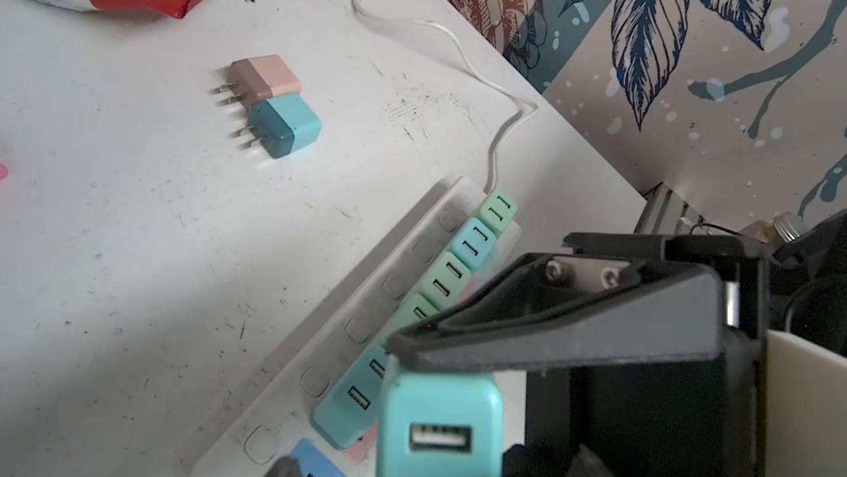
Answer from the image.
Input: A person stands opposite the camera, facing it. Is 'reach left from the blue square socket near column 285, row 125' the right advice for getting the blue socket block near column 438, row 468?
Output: yes
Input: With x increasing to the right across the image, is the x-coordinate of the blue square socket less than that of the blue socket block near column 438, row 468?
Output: yes
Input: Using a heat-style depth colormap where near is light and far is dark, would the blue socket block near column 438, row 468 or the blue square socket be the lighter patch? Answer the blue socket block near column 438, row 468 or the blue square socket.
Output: the blue socket block
